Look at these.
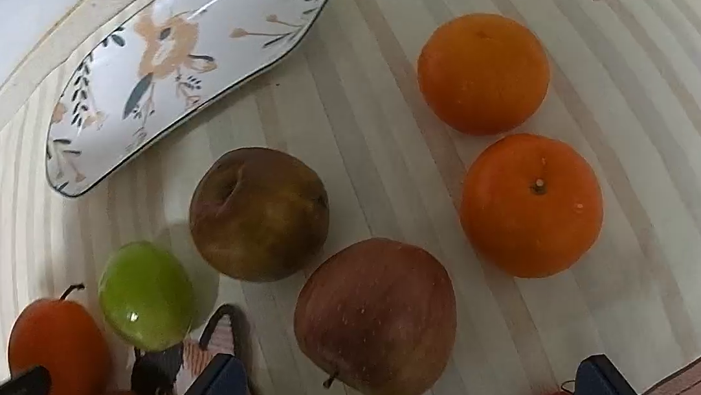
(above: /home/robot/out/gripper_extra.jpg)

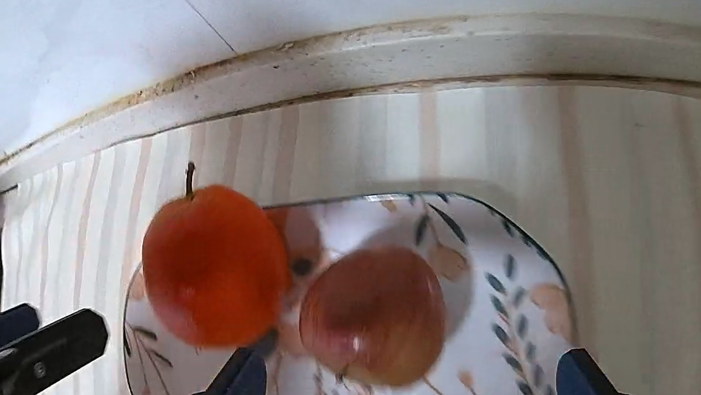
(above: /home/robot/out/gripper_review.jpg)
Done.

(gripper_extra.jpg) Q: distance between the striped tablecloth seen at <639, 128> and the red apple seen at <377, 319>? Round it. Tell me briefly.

Approximately 18 cm.

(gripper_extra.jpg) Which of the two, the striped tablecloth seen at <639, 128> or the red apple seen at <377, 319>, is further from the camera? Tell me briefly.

The striped tablecloth is the farther one.

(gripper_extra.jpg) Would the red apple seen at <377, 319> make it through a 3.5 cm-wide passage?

no

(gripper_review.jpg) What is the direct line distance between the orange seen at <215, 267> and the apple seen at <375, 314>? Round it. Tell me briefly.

About 7 cm, straight-line.

